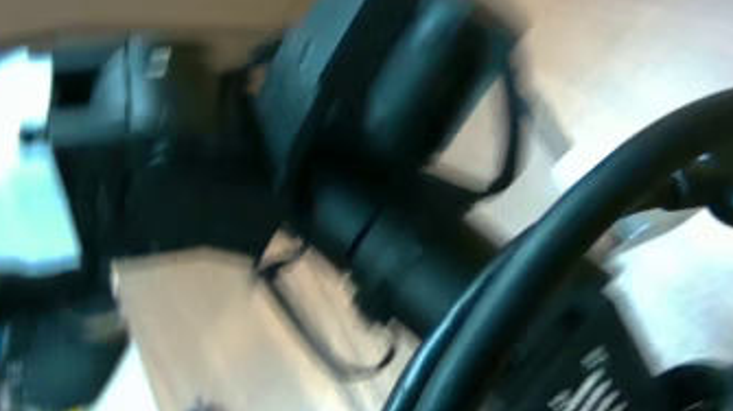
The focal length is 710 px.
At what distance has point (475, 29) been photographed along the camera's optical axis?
237 millimetres

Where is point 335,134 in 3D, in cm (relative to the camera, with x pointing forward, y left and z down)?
(25.2, 1.0, -2.5)

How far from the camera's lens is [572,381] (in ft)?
0.807

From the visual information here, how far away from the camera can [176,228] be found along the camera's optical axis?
0.794 feet

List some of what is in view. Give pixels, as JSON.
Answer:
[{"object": "cables", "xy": [506, 302]}]

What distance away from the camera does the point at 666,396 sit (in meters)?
0.260

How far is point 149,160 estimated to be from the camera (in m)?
0.223

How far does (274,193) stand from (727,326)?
27.2cm

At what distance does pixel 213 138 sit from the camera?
0.742 feet

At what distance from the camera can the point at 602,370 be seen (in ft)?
0.816

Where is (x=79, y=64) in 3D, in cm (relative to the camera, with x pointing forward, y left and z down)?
(23.4, 9.2, -4.5)

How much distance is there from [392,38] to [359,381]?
0.339 metres

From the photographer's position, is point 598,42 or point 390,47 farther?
point 598,42

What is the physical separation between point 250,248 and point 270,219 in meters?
0.015

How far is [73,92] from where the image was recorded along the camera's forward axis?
22.9cm

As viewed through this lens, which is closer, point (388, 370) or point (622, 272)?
point (622, 272)

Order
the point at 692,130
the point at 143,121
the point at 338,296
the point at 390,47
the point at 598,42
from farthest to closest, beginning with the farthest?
1. the point at 338,296
2. the point at 598,42
3. the point at 390,47
4. the point at 143,121
5. the point at 692,130

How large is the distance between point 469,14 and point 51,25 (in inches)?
26.76
